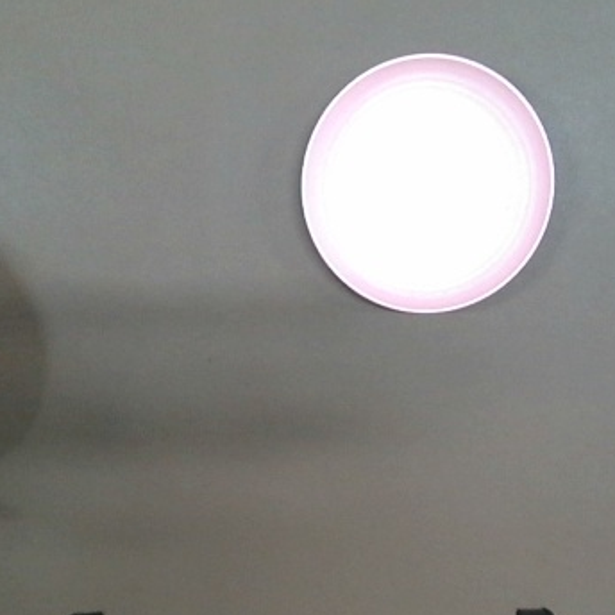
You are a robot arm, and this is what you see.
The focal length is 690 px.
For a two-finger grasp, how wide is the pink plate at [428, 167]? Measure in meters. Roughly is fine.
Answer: That'd be about 0.19 meters.
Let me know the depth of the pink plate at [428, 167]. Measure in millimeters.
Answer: 548 millimeters from the camera.
